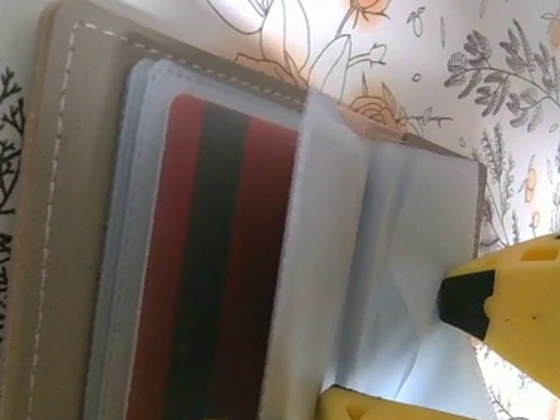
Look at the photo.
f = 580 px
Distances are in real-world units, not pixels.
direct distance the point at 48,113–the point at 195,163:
2.3 cm
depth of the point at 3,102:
7.8 cm
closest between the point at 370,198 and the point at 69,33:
The point at 69,33
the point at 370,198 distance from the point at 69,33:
8.1 cm
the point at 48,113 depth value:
8.1 cm
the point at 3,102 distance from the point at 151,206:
2.5 cm
